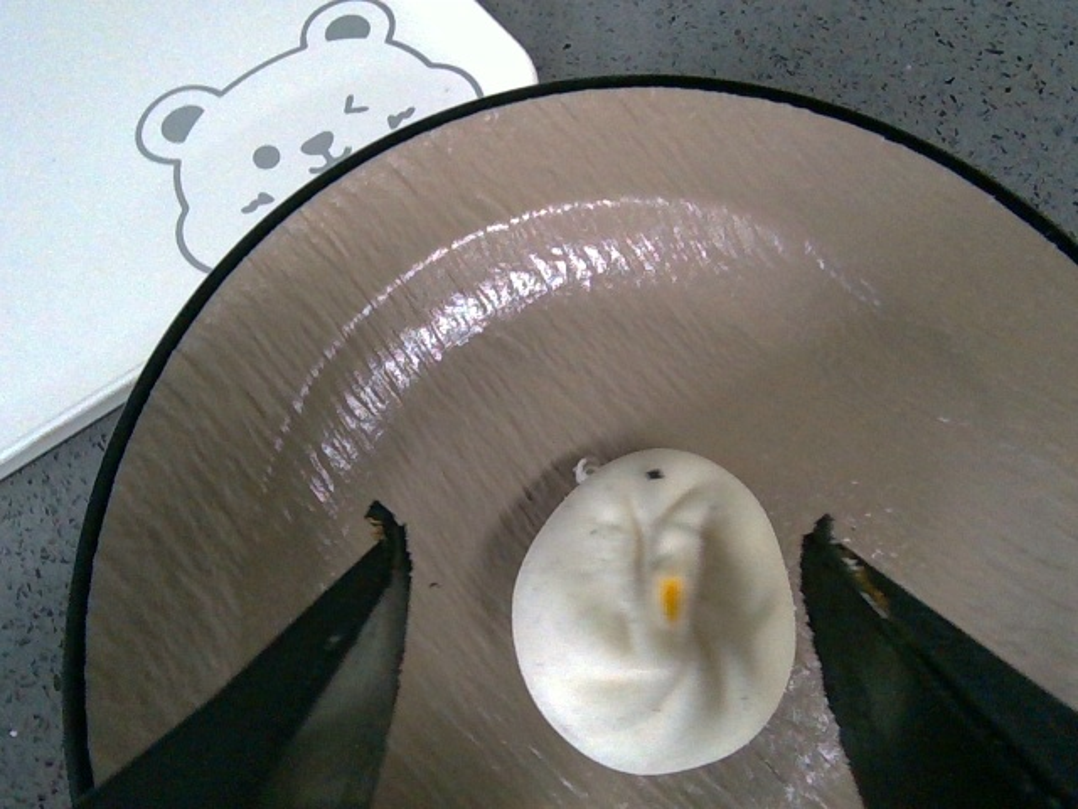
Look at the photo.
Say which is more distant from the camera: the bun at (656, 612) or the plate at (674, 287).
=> the plate
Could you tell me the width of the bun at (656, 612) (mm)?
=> 54mm
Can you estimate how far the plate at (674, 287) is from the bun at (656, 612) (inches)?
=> 3.3in
